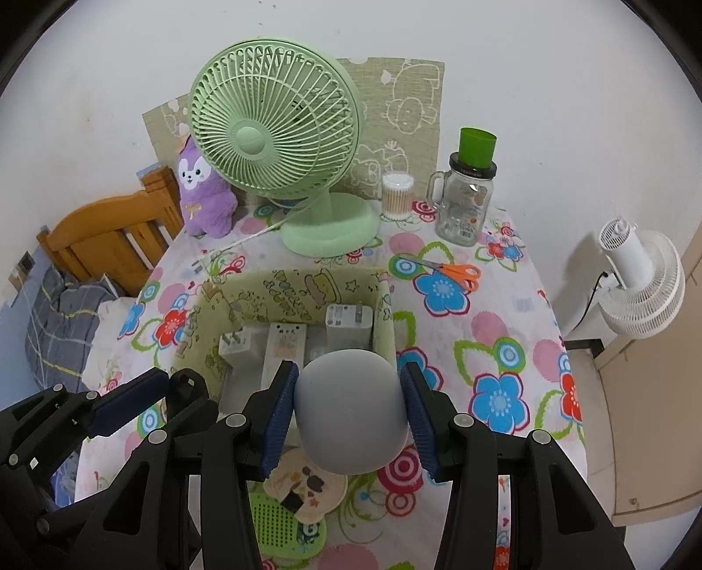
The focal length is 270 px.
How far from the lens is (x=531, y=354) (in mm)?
283

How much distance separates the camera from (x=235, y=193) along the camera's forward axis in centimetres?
53.0

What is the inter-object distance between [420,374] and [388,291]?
145 millimetres

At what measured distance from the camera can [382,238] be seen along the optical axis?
0.439 metres

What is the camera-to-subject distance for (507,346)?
29.4 cm

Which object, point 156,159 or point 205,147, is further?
point 156,159

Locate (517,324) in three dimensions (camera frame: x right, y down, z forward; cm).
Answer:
(22.6, 5.1, 31.3)

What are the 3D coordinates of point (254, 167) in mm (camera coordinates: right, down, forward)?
(-109, -135, 274)

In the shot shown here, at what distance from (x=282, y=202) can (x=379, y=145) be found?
0.738 ft

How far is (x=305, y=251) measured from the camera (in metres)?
0.423

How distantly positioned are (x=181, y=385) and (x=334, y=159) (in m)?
0.257

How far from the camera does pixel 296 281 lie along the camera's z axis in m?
0.270

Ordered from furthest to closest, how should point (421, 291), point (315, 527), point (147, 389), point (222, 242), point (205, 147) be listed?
point (222, 242), point (421, 291), point (205, 147), point (315, 527), point (147, 389)

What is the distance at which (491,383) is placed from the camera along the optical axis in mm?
266

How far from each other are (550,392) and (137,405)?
1.278ft

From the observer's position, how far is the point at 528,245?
0.573m

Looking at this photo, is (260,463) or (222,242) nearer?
(260,463)

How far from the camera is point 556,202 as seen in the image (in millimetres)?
468

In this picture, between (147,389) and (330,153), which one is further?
(330,153)

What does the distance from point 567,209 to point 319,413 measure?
2.252 feet

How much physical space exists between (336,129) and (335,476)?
33.7 centimetres

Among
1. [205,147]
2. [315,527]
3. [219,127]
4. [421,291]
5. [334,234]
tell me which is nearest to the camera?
[315,527]

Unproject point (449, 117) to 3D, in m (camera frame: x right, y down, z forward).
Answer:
(0.172, -0.298, 0.387)
